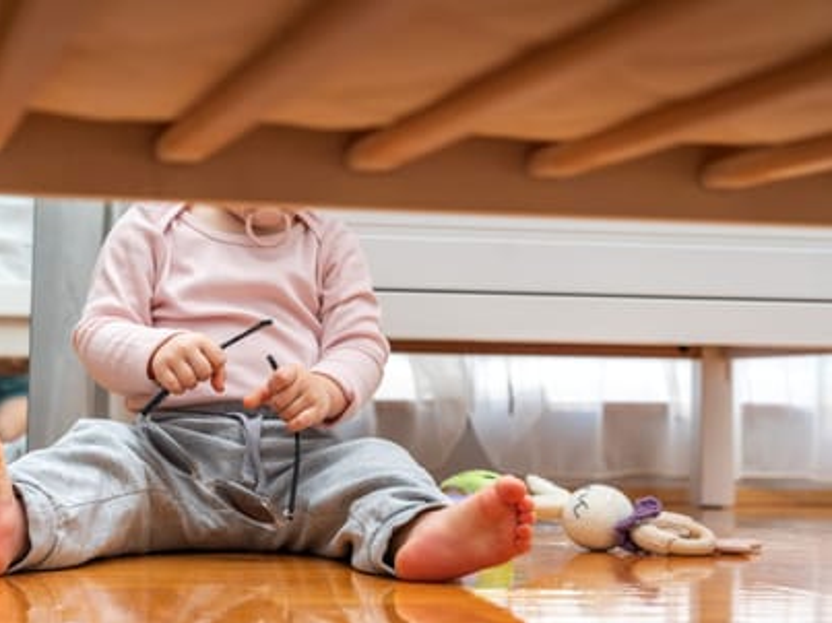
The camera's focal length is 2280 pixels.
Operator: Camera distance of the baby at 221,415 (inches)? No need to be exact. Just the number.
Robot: 74
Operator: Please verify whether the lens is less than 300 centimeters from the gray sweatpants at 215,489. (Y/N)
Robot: Y
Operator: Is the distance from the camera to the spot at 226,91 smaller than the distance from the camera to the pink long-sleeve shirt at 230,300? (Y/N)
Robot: Y
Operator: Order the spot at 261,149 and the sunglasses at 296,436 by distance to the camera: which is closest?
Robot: spot at 261,149
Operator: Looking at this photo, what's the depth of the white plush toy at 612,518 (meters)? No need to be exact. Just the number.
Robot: 1.90
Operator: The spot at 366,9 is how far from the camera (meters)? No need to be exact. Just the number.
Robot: 0.99
